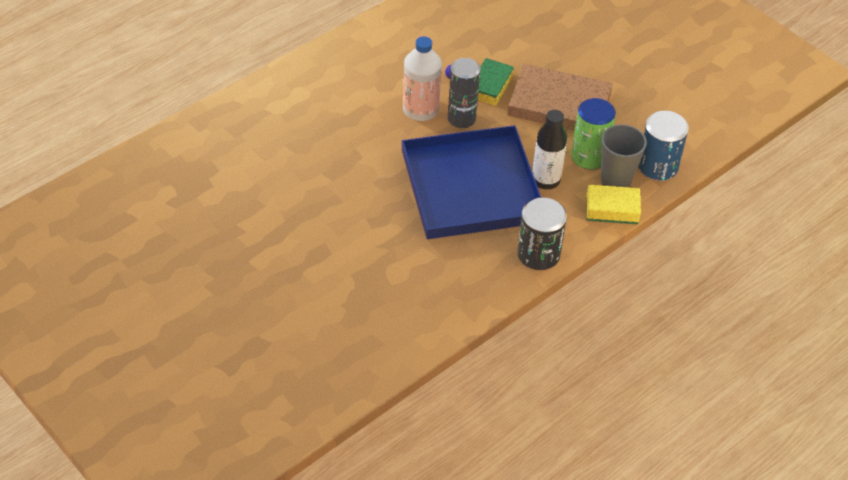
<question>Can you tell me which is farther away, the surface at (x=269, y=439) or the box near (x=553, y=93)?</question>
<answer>That would be the box near (x=553, y=93).</answer>
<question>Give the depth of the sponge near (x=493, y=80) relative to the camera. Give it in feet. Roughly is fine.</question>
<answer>It's 9 ft away.</answer>
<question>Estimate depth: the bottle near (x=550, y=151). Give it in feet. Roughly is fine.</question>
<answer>Around 8 ft.</answer>
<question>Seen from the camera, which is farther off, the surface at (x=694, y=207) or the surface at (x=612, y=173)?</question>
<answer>The surface at (x=694, y=207), by depth.</answer>
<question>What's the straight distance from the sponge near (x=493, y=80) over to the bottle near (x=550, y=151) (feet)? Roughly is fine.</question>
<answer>approx 1 ft</answer>
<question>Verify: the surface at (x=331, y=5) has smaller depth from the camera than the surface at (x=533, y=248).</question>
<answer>No.</answer>
